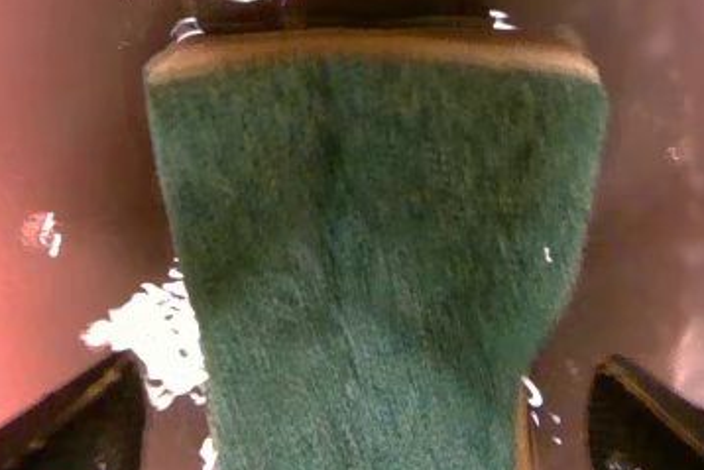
Along the gripper's own axes, the green sponge at [376, 162] is offset from the fingertips by two millimetres to the right, thirty-six millimetres up and two millimetres forward.
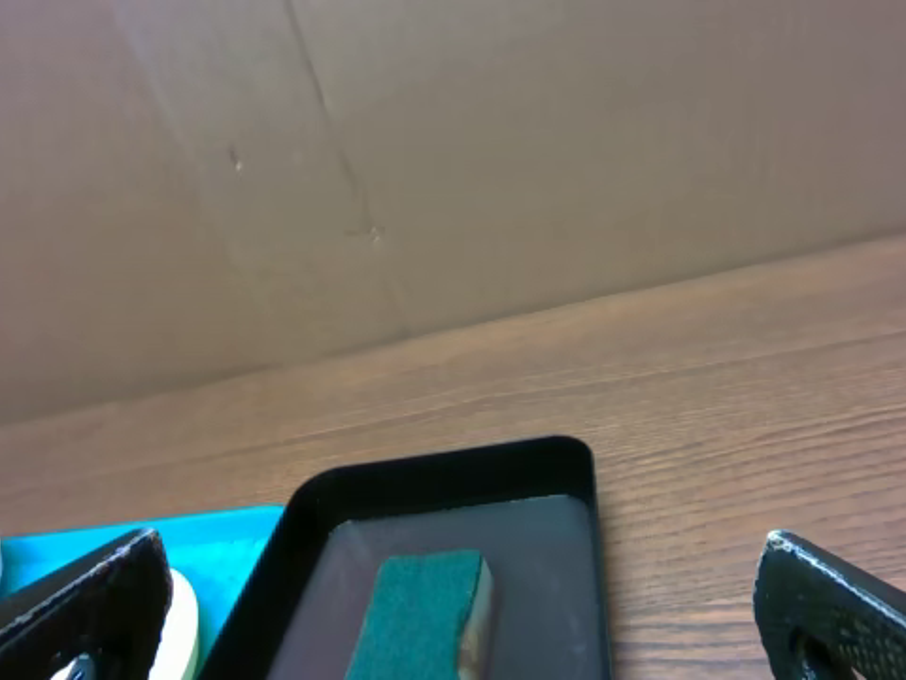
Along the gripper's own axes, the green sponge at [423, 639] is offset from the fingertips by sixteen millimetres to the left, one hundred sixty-three millimetres down and one hundred nineteen millimetres forward.
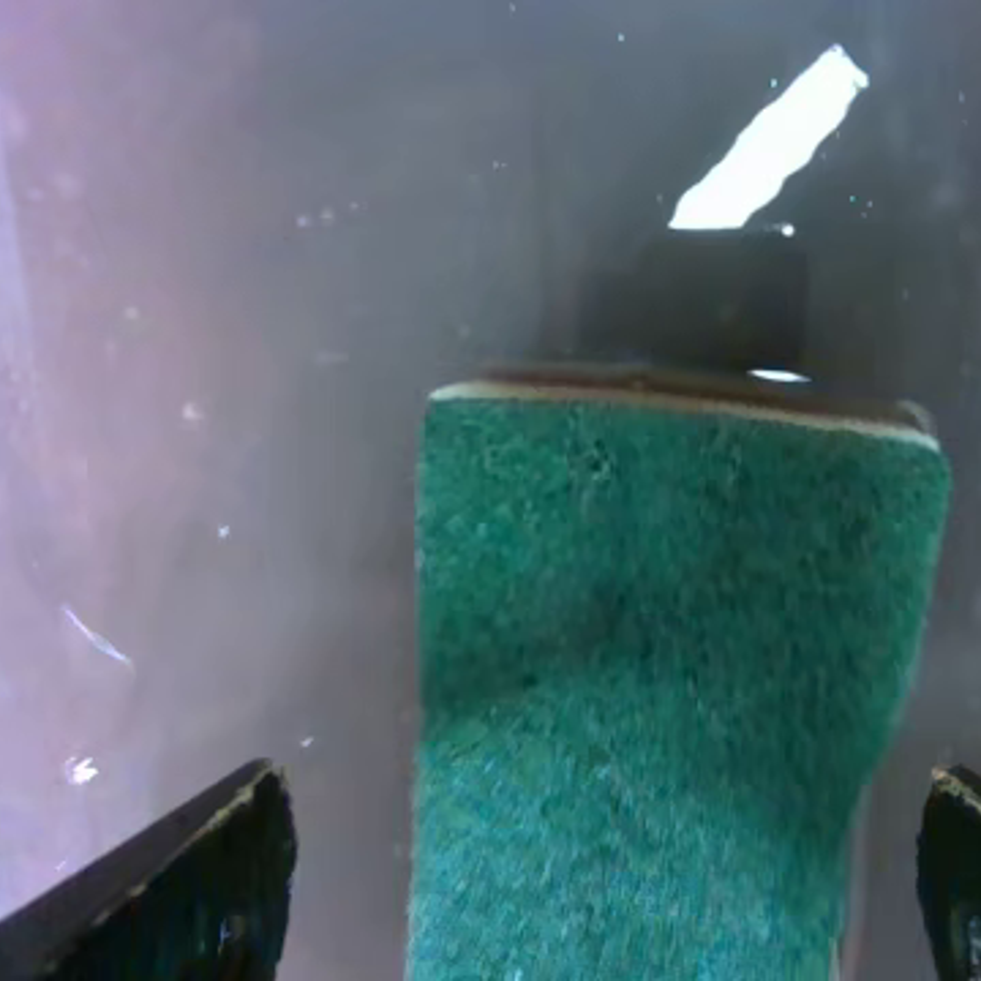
Along the gripper's own axes, the green sponge at [679, 540] is offset from the fingertips by eight millimetres to the right, twenty-eight millimetres up and nine millimetres forward.
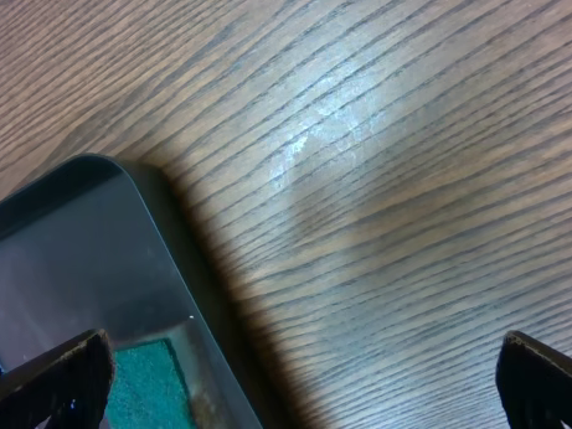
Along the gripper's own axes, the green sponge at [148, 398] is offset from the fingertips by eighty-six millimetres to the left, one hundred eighteen millimetres down and eighty-four millimetres forward.
